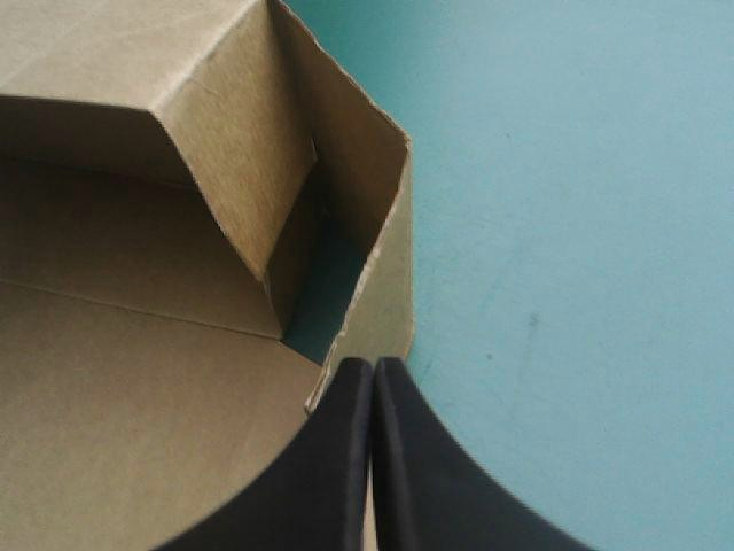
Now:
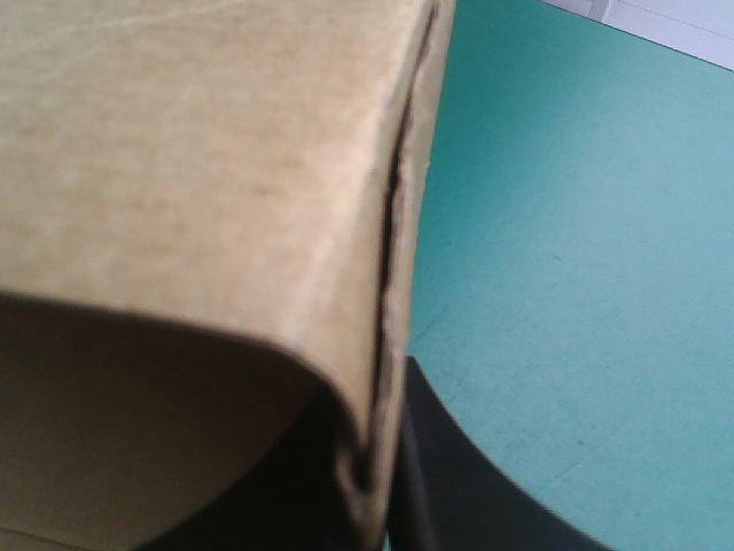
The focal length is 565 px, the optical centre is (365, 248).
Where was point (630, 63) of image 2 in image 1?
out of view
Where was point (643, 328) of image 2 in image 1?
[416, 145]
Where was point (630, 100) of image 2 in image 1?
out of view
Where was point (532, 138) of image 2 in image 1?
[327, 41]
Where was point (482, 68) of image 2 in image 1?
out of view
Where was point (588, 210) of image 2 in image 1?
[373, 81]
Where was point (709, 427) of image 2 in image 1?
[459, 188]
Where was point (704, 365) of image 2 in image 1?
[454, 154]
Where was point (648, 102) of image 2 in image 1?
out of view
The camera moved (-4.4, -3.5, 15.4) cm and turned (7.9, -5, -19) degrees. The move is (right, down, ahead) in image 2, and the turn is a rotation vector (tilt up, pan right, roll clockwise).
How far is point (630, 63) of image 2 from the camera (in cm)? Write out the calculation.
In image 1: out of view, so can't triangulate
Depth by eye ≈ 39.8 cm
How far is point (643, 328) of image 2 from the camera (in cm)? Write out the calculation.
In image 1: (416, 145)
Lens distortion: small
Corrected for the turn = (416, 145) rotated by (-7.9, 5, 19) degrees = (483, 252)
Parallax in x = 483 − 643 = -160 px
Pixels from centre = 483 − 365 = 118 px
Depth = (focal length × move right − pixels from centre × move ahead) / parallax = (565 × (-4.4) − 118 × 15.4) / (-160) = (-2486 − 1817.2) / (-160) = -4303.2 / (-160) = 26.9 cm
